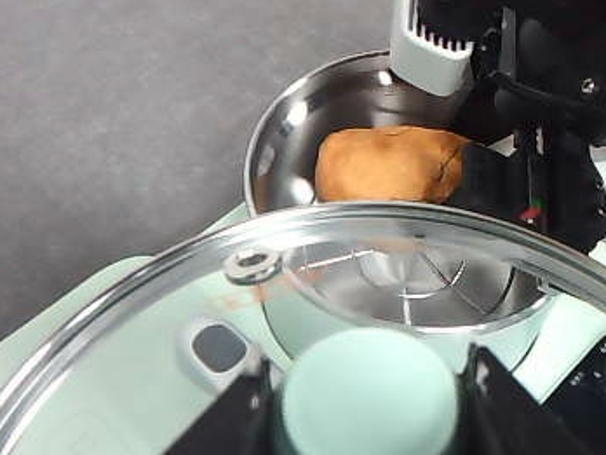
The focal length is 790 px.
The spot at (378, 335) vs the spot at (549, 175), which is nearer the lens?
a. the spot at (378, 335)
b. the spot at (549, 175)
a

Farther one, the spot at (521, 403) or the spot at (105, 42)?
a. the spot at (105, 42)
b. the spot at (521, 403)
a

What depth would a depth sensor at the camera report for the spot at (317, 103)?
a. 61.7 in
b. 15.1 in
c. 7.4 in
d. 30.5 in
b

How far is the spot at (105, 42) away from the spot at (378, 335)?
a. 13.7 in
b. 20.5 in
b

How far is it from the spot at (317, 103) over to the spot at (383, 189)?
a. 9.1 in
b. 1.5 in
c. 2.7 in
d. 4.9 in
c

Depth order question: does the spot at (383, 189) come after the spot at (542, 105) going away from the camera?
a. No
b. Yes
b

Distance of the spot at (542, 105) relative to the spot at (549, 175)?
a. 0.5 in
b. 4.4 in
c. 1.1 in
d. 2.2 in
c

